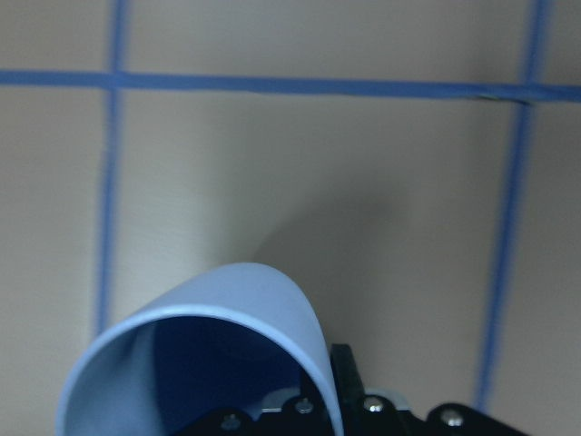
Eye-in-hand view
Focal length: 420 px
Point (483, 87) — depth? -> 24.4 centimetres
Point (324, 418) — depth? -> 11.0 centimetres
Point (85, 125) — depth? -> 25.6 centimetres
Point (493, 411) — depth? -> 25.7 centimetres
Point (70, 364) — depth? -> 26.8 centimetres
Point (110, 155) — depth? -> 25.7 centimetres
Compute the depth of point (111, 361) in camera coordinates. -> 16.3 centimetres
